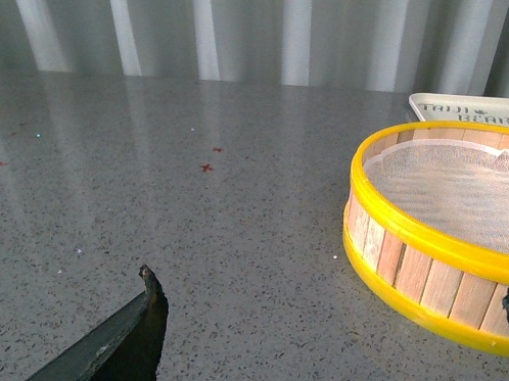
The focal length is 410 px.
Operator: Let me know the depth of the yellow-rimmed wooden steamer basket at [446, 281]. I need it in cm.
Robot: 23.4cm
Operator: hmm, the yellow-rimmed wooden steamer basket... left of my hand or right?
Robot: right
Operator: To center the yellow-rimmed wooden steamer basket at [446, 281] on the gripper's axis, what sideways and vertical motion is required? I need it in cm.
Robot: right by 7.7cm, then down by 8.1cm
